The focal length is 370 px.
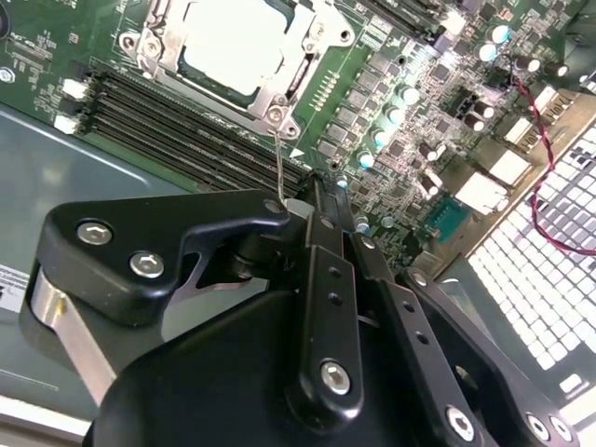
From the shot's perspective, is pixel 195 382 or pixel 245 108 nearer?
pixel 195 382

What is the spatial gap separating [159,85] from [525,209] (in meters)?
0.201

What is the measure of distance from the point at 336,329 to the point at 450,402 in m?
0.025

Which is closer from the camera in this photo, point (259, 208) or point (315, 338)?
point (315, 338)

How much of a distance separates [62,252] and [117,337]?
0.019 metres

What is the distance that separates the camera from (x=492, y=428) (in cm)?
8.3

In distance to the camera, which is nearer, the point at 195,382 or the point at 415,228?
the point at 195,382

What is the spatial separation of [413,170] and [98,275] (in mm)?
192

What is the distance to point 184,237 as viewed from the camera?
0.086 meters

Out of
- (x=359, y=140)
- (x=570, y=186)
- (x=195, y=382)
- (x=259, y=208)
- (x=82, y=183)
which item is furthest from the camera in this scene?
(x=359, y=140)

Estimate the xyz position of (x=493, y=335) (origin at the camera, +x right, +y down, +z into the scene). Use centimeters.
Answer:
(9.1, 5.3, 16.9)

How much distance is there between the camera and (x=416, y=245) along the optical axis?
227 mm

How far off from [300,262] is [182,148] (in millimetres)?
139

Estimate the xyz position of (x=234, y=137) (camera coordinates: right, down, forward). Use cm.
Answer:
(-3.6, -4.7, 20.9)

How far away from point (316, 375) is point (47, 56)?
0.216m

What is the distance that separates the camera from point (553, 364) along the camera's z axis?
5.51 inches

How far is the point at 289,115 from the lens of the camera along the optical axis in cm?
20.1

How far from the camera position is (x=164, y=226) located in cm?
8.6

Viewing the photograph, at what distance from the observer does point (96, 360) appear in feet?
0.218

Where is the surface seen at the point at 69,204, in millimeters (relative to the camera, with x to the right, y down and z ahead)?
(-49, -3, 78)

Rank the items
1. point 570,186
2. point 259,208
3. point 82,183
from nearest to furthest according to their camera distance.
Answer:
1. point 259,208
2. point 570,186
3. point 82,183

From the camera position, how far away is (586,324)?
135mm

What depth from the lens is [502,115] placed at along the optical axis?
20.5 centimetres
